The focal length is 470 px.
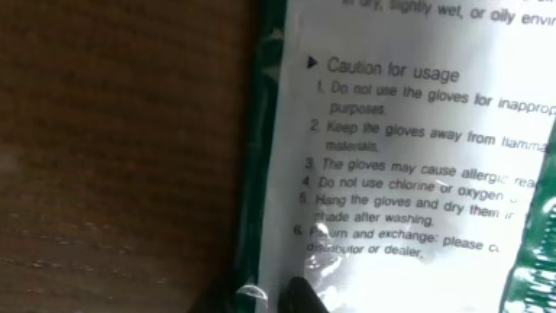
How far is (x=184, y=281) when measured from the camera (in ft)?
0.296

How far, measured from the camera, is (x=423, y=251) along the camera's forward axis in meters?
0.097

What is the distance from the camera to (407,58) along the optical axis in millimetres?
82

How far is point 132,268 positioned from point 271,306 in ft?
0.091

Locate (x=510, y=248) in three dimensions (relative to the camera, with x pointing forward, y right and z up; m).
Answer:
(0.098, 0.047, -0.019)

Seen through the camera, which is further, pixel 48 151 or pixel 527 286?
pixel 527 286

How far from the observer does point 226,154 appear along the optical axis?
0.281 ft

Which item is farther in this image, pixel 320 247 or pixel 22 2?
pixel 320 247

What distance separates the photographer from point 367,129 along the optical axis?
85 mm

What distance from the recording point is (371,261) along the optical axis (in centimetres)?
9.5

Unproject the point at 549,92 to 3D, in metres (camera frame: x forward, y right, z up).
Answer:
(0.087, 0.049, 0.012)

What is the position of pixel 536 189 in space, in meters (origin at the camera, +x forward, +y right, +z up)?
(0.093, 0.050, -0.006)

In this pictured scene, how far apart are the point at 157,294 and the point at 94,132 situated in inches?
1.32

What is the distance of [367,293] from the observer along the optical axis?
9.8 cm

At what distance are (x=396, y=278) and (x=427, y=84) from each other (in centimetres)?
4.0

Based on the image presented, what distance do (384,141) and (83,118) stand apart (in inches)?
2.07

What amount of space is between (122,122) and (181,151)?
1.1 centimetres

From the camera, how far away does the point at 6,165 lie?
0.073 meters

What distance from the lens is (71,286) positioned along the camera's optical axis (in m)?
0.083
